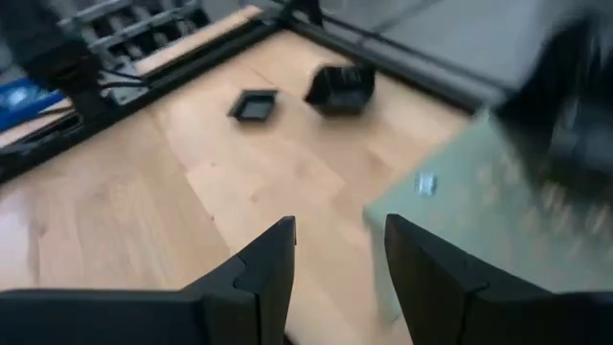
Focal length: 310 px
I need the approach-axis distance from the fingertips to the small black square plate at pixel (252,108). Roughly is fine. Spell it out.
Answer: three hundred fifty-five millimetres
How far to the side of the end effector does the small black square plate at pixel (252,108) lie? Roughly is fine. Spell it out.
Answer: left ninety-one millimetres
